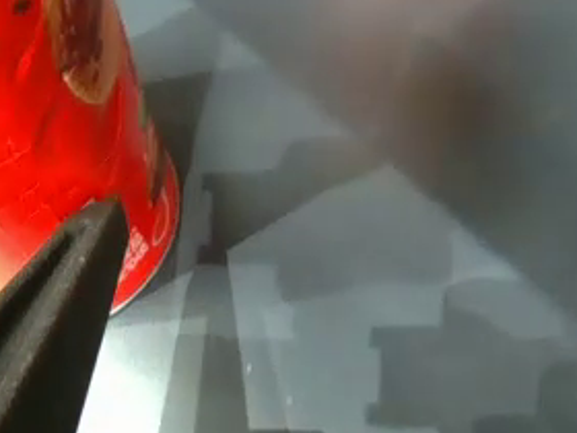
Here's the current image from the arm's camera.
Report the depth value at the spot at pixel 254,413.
16.9 cm
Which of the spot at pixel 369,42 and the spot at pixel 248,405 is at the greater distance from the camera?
The spot at pixel 369,42
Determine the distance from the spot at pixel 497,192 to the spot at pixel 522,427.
7.0 cm
